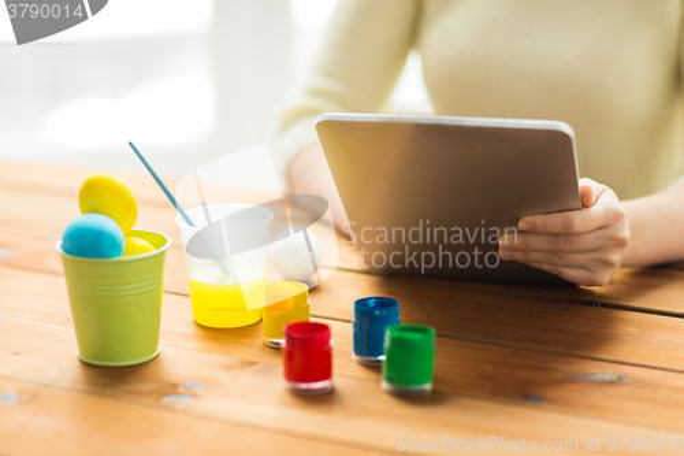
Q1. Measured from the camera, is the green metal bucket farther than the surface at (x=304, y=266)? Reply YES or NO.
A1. NO

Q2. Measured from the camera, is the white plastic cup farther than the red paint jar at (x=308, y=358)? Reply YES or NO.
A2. YES

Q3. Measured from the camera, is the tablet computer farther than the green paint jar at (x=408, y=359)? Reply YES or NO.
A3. YES

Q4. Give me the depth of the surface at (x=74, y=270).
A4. 0.734 meters

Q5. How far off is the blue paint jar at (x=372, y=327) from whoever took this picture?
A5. 0.754 meters

